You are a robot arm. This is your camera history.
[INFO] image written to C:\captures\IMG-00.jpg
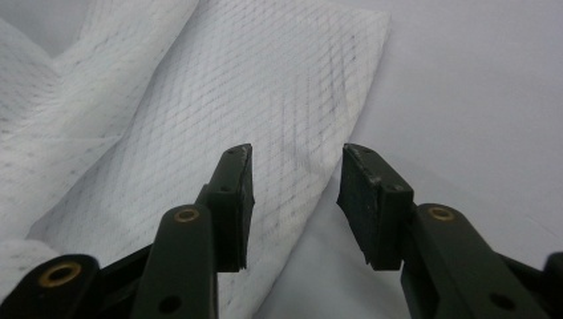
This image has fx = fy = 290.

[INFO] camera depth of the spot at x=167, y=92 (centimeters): 16.3
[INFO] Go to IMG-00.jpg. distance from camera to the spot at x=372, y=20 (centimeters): 15.8
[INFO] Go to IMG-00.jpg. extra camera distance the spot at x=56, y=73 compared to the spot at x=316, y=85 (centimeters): 3.9
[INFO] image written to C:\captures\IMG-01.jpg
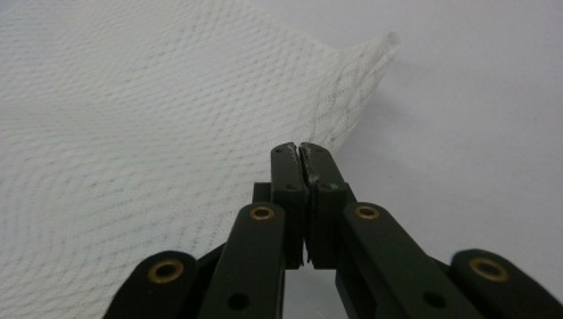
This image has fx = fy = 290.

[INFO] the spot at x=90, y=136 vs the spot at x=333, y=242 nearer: spot at x=333, y=242
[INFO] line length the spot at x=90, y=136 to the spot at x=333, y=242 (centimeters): 14.9
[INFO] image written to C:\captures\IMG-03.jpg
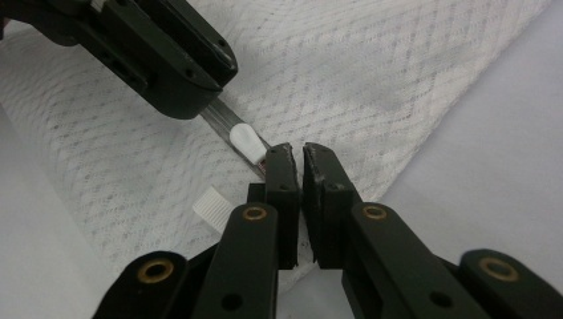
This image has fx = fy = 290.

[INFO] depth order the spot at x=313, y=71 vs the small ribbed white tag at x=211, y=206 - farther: spot at x=313, y=71
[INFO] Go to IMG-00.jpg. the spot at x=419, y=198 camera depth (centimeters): 11.7
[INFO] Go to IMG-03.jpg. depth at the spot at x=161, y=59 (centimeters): 8.8
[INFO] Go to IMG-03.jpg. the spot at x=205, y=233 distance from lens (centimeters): 10.3
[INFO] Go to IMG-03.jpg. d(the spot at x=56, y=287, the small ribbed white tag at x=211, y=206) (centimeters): 8.3
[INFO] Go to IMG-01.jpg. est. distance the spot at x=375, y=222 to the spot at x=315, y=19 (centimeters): 15.8
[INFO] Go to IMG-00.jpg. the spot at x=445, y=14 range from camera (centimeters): 15.5
